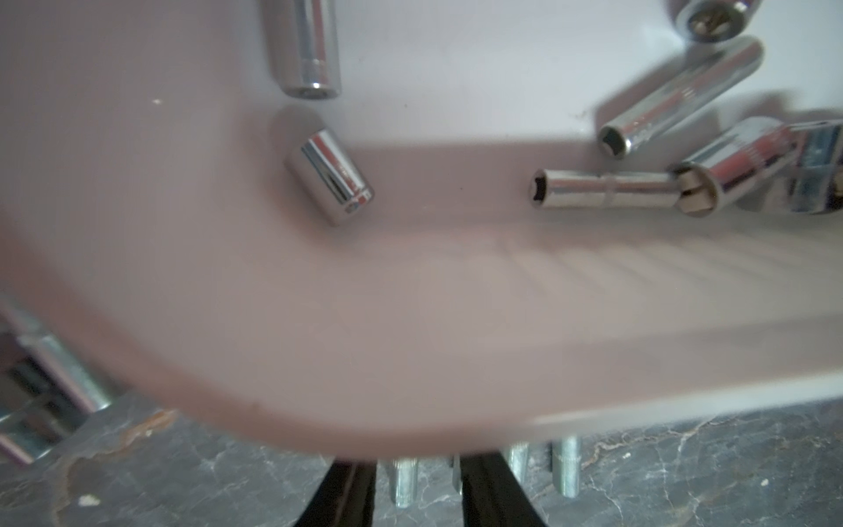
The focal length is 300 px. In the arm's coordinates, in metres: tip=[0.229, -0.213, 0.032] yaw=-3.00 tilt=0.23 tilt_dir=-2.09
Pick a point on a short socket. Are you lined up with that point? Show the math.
Short socket: pixel (320, 163)
Going straight down, the gripper lands at: (411, 384)
Gap right in the picture ≈ -0.024 m
Gap up in the picture ≈ 0.076 m
Picture right, in the arm's axes = (cos(yaw), sin(yaw)) = (cos(-3.00), sin(-3.00)) = (-0.990, -0.141)
Picture up, in the arm's axes = (-sin(yaw), cos(yaw)) = (0.141, -0.990)
Move = gap right * picture right + gap up * picture up = -0.024 * (-0.990, -0.141) + 0.076 * (0.141, -0.990) = (0.034, -0.072) m
New position = tip + move = (0.229, -0.213) + (0.034, -0.072) = (0.263, -0.285) m
Length of the move = sqrt(0.034^2 + (-0.072)^2) = 0.080 m
Lined up (within 0.02 m)? 0.080 >= 0.02, so no
